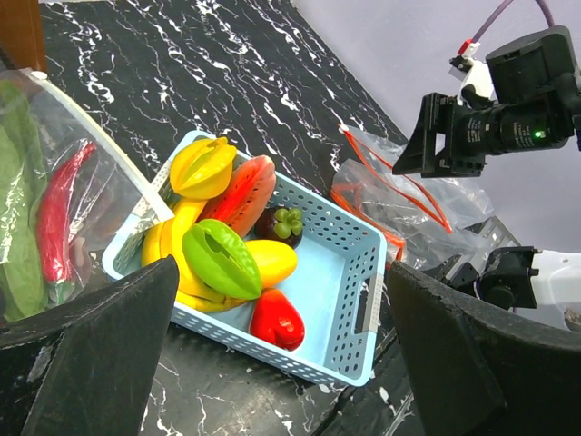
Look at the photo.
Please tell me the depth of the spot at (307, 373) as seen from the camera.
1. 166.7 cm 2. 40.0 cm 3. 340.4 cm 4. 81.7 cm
2.
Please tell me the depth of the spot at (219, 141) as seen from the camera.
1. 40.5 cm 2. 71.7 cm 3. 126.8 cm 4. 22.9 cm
1.
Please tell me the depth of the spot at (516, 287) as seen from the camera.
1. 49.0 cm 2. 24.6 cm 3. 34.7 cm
1.
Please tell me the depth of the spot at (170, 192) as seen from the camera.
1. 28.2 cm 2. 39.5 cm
2.
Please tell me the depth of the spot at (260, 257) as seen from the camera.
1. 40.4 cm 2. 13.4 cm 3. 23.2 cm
1.
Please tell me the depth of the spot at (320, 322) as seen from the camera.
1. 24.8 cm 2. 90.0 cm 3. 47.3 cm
3.
